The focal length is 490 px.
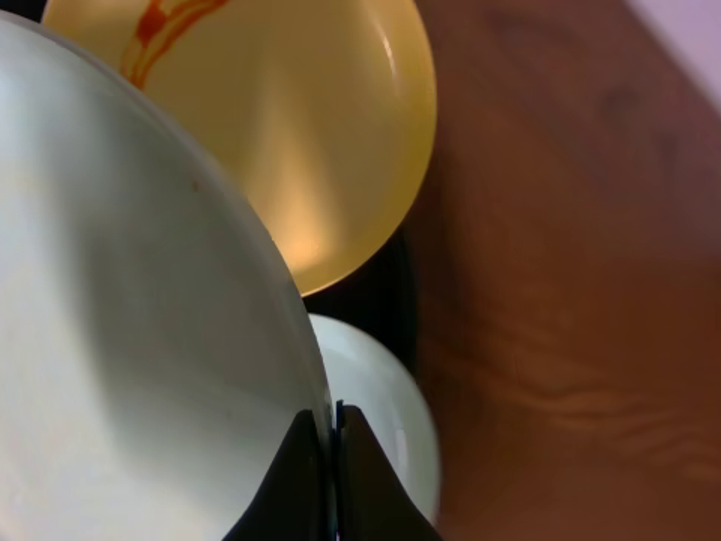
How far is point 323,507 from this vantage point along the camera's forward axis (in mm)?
64

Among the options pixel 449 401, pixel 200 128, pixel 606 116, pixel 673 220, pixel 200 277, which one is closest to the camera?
pixel 200 277

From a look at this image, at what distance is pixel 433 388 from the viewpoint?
1.111 ft

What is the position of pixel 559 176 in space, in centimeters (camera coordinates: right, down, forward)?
(15.5, -7.4, 39.6)

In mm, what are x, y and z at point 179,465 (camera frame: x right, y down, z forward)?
(-38, 41, 99)

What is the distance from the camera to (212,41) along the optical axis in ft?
0.76

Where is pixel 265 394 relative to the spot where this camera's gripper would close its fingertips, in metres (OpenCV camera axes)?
(-0.010, -0.010, 0.000)

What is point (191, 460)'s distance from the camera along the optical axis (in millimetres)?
99

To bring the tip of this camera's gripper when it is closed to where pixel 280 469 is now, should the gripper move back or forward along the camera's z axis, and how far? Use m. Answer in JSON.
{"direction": "back", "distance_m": 0.023}

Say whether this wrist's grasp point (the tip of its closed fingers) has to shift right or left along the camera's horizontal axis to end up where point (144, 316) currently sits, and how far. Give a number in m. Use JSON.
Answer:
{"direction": "left", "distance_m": 0.034}

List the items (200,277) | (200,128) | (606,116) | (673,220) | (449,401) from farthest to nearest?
(673,220) → (606,116) → (449,401) → (200,128) → (200,277)

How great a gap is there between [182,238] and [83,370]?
3.7cm

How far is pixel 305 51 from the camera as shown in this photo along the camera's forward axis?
0.24 m

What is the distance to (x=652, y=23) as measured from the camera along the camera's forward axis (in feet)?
1.46

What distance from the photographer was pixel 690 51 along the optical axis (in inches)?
18.41

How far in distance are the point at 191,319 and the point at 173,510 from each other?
4.3 cm

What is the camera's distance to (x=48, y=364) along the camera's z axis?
0.10 metres

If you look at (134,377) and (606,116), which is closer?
(134,377)

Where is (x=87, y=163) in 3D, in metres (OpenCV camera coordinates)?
(-0.052, -0.020, 0.088)

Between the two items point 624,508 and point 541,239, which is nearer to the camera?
point 541,239

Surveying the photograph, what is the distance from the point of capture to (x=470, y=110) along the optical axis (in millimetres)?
342

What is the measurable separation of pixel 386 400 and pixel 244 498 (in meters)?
0.18

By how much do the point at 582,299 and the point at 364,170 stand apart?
25.3cm

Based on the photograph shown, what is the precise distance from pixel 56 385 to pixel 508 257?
32.4 cm

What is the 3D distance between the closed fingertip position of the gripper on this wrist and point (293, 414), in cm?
0.8

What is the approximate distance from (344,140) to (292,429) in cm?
19.8
